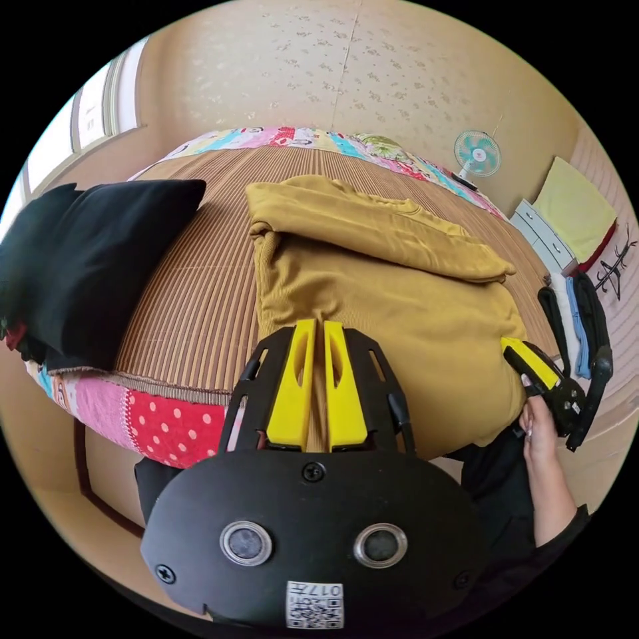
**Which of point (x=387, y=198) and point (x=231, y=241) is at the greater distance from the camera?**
point (x=387, y=198)

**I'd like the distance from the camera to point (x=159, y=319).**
19.7 cm

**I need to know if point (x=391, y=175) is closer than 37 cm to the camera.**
nope

